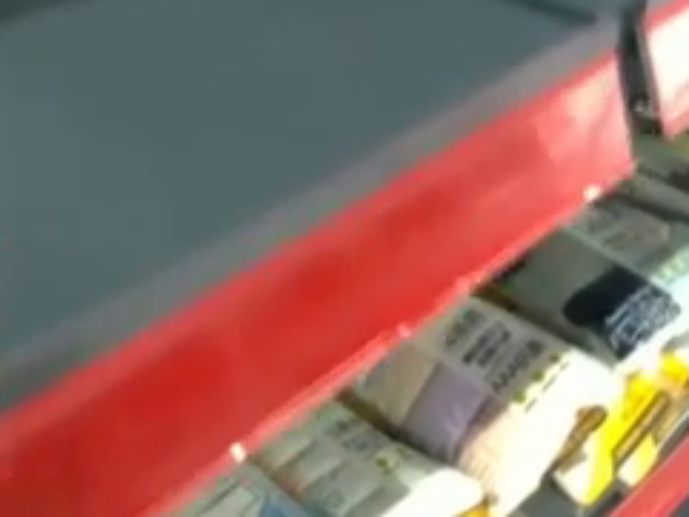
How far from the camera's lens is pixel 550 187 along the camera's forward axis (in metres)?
0.287

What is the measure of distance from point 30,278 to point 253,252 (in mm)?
51

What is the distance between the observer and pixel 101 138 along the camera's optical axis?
0.249 meters

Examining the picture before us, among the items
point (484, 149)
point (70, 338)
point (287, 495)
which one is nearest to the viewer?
point (70, 338)

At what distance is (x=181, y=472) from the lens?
0.684 feet

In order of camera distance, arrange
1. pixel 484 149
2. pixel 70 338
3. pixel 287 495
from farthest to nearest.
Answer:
1. pixel 287 495
2. pixel 484 149
3. pixel 70 338

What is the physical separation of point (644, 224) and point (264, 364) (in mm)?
633

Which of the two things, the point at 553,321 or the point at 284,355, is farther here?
the point at 553,321

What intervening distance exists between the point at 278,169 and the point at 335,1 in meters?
0.100

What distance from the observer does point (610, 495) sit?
25.89 inches

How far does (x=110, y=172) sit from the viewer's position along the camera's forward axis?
23.7 centimetres

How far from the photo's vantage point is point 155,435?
0.203m

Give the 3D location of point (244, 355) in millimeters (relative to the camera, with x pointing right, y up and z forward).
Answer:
(-24, -23, 216)

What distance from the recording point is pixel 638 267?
68.9 cm

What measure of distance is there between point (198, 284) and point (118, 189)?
0.130 ft

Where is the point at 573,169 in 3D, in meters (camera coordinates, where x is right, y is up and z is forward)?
(0.069, 0.026, 0.293)

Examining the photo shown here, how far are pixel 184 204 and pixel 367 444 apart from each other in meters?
0.435

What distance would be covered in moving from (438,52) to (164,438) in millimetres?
146

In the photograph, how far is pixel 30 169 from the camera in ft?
0.781

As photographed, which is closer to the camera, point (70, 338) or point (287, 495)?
point (70, 338)

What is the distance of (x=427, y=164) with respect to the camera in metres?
0.251

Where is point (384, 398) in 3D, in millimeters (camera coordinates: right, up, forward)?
(26, -101, 665)
